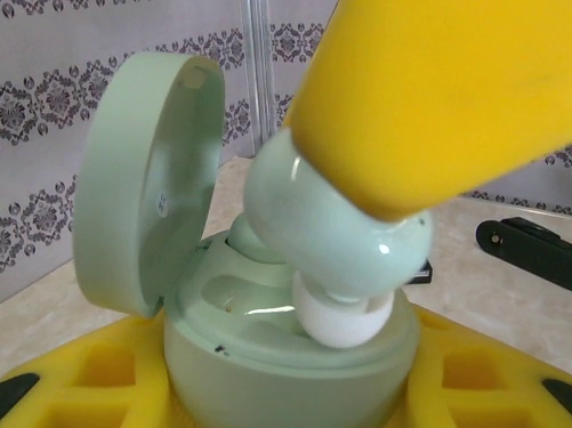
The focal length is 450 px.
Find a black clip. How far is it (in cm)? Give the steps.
Location: (555, 258)
Edges: (544, 279), (562, 240)
Apparent size = √((562 - 544)² + (279 - 240)²) = 43 px
Actual size ≈ 4.8 cm
Depth = focal length × actual size / apparent size = 450 × 4.8 / 43 = 50.2 cm
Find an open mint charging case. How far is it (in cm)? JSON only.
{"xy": [282, 346], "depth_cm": 5.5}
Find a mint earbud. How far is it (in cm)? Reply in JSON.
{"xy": [338, 232], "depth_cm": 4.5}
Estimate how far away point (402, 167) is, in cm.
4.0
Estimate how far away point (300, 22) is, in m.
0.794
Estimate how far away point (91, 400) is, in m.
0.055
